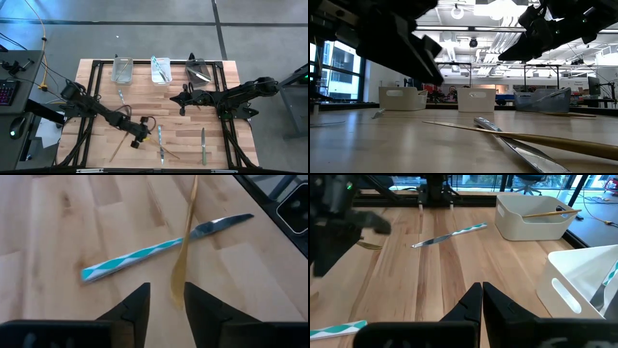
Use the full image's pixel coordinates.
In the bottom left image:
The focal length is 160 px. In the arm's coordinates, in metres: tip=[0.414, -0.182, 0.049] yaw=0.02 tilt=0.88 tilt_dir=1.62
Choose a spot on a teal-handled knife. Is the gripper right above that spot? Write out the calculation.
Teal-handled knife: at (157, 248)
Where the gripper would land: (167, 308)
Offset right in the picture: about -0.009 m
Offset up in the picture: about 0.064 m
Picture right, in the arm's axes = (cos(yaw), sin(yaw)) = (cos(0.02), sin(0.02)) = (1.000, 0.020)
Picture up, in the arm's axes = (-sin(yaw), cos(yaw)) = (-0.020, 1.000)
Move = offset right * picture right + offset up * picture up = -0.009 * (1.000, 0.020) + 0.064 * (-0.020, 1.000) = (-0.010, 0.064) m
Goal = tip + move = (0.414, -0.182) + (-0.010, 0.064) = (0.404, -0.118) m
Length of the move = sqrt((-0.010)^2 + 0.064^2) = 0.065 m
Lined up (within 0.02 m)? 0.065 >= 0.02, so no
